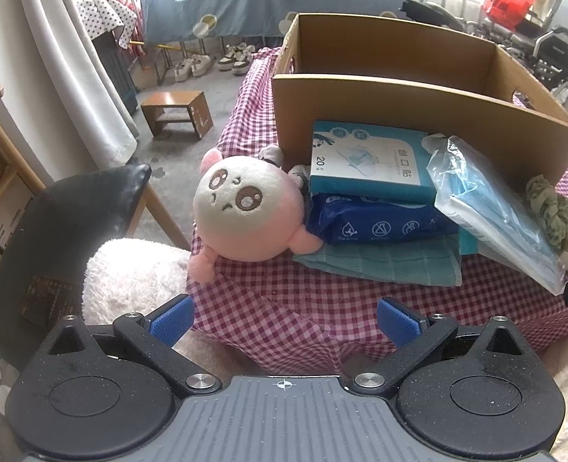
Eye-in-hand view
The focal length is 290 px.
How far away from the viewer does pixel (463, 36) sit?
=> 31.8 centimeters
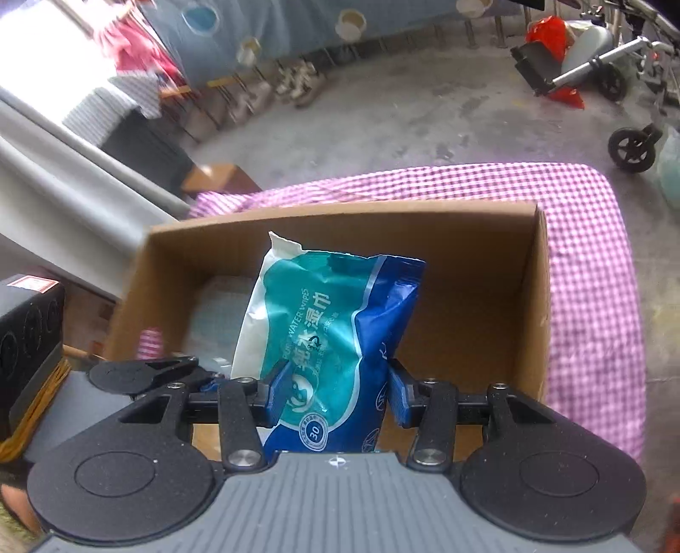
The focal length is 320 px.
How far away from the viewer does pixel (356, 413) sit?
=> 11.5 centimeters
